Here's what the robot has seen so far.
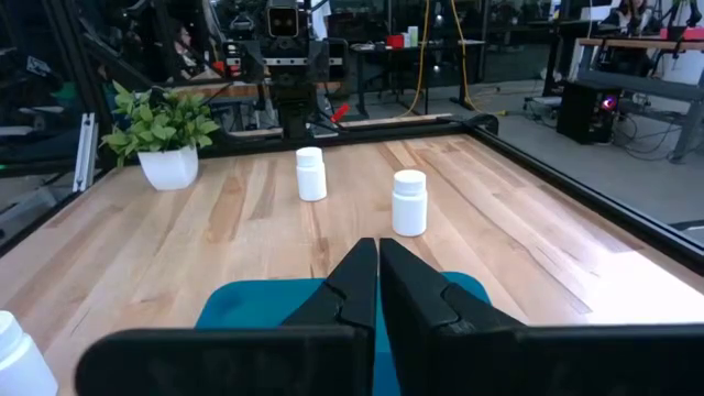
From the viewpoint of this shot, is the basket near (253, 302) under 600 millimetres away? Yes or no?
yes
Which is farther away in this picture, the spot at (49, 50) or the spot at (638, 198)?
the spot at (638, 198)
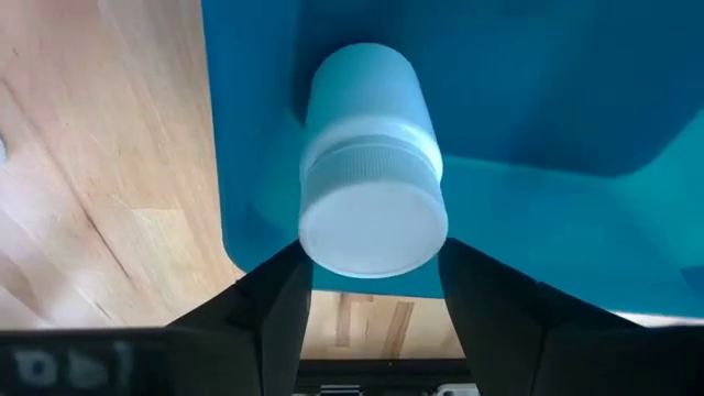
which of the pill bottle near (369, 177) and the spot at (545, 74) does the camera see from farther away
the spot at (545, 74)
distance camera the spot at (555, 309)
~63 millimetres
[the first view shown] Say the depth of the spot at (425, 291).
~71 millimetres
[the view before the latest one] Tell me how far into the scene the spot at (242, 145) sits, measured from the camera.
~715 millimetres
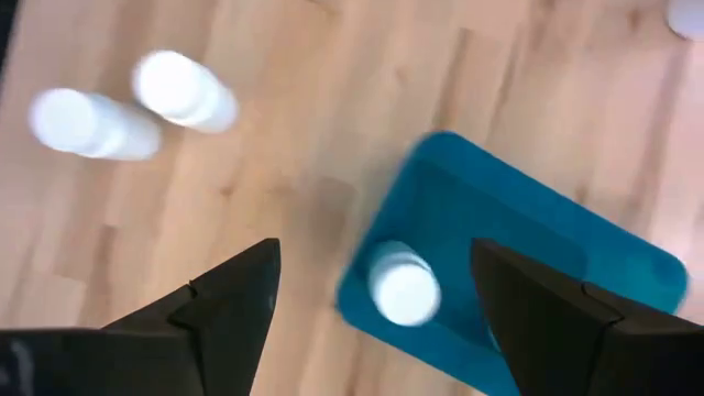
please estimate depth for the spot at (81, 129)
~195 millimetres
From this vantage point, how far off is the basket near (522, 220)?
~272 millimetres
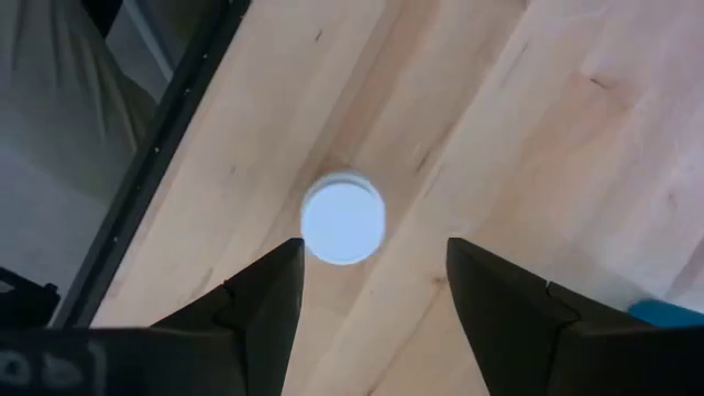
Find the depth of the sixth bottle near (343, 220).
~148 millimetres
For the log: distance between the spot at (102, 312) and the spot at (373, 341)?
~174 millimetres
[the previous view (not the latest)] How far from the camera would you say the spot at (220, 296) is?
~68 millimetres
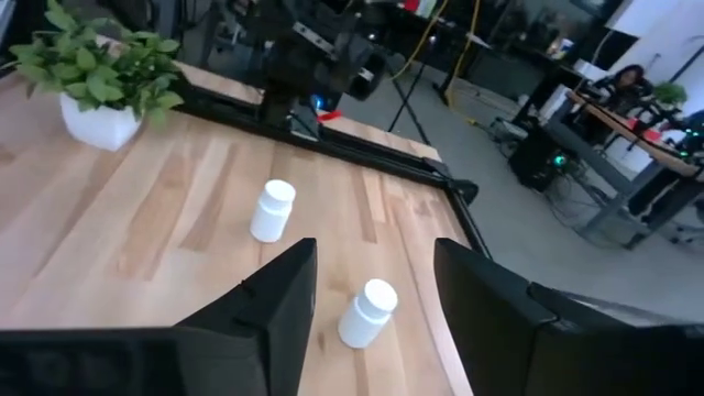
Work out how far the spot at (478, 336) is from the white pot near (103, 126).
~483 millimetres
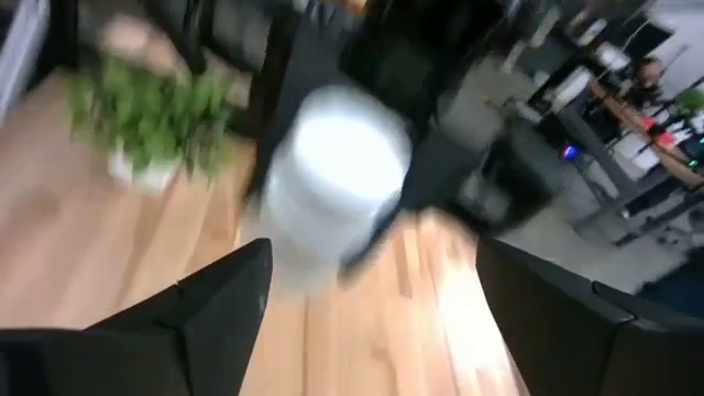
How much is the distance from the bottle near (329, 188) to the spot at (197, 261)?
~356 millimetres
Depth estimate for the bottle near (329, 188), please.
~90 millimetres
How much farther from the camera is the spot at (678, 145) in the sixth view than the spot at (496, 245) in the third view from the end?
2566 millimetres
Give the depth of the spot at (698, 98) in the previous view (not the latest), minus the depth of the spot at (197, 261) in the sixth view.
2515 millimetres
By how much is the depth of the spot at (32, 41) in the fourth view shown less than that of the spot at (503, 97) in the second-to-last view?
4171 millimetres
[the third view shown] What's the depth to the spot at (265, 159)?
~269 millimetres
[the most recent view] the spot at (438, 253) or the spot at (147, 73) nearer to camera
the spot at (147, 73)
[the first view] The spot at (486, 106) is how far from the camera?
~4039 millimetres
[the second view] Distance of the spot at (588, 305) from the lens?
~65 millimetres
